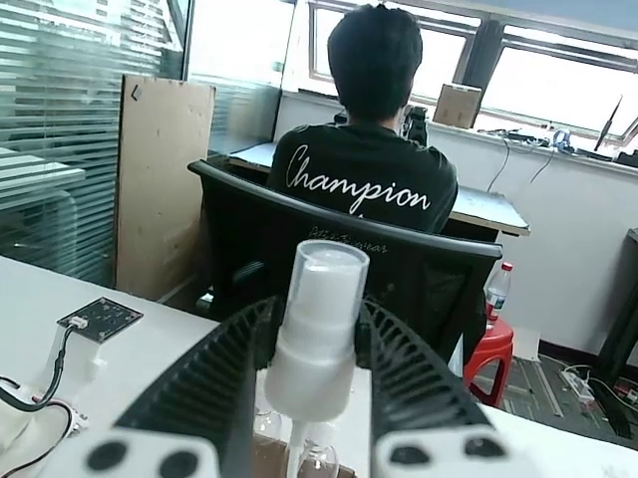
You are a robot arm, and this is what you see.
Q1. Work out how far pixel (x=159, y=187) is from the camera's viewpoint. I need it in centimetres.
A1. 135.4 cm.

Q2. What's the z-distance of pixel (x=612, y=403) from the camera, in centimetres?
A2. 186.6 cm.

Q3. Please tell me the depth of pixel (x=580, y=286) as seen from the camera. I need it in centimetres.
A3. 206.8 cm.

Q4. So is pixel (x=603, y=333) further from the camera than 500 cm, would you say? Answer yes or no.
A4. No.

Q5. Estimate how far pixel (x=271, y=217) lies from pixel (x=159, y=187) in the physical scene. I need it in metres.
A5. 0.796 m.

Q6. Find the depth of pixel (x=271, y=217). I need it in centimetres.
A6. 67.5 cm.

